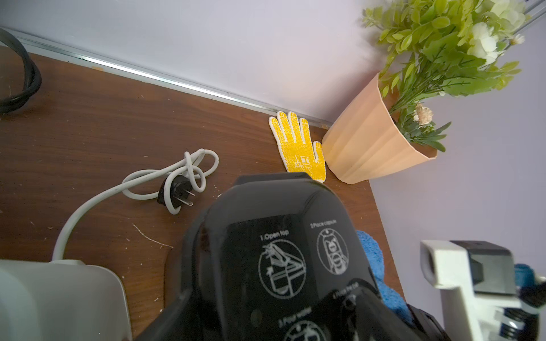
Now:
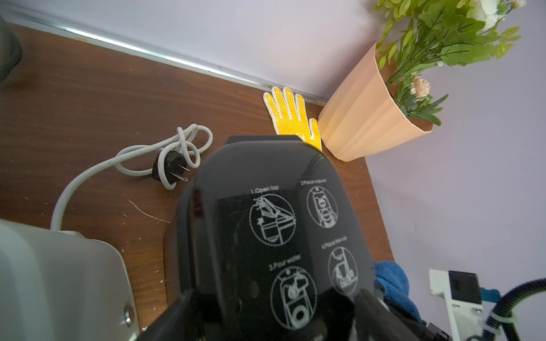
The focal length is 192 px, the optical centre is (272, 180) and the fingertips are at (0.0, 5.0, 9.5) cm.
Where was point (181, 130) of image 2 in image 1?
[188, 155]
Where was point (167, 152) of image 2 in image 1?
[174, 177]
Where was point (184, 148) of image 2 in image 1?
[191, 173]
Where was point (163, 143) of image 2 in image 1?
[171, 168]
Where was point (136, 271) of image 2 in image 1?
[135, 299]
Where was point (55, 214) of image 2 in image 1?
[59, 242]
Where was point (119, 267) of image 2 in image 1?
[118, 296]
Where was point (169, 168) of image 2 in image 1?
[174, 193]
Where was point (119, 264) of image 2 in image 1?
[118, 293]
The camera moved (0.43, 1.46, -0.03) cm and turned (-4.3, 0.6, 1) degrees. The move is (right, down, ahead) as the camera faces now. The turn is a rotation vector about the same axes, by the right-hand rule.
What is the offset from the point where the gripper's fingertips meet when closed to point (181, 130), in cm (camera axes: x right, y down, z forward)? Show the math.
Match in image 1: (188, 155)
Lens distortion: small, but non-square pixels can throw off triangulation
Estimated depth ≈ 27.1 cm
Right of the camera ≈ -13.0 cm
Down from the camera ≈ -6.6 cm
Offset = (right, down, depth) − fingertips = (-13.0, -6.6, 27.1) − (0.0, 5.0, 9.5) = (-13.0, -11.6, 17.6) cm
If I closed now, would that point be between the fingertips? no
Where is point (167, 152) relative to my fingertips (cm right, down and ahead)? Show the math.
Match in image 1: (174, 177)
Lens distortion: small, but non-square pixels can throw off triangulation
Estimated depth ≈ 25.6 cm
Right of the camera ≈ -14.1 cm
Down from the camera ≈ -3.5 cm
Offset = (right, down, depth) − fingertips = (-14.1, -3.5, 25.6) − (0.0, 5.0, 9.5) = (-14.1, -8.5, 16.1) cm
If I closed now, would that point be between the fingertips? no
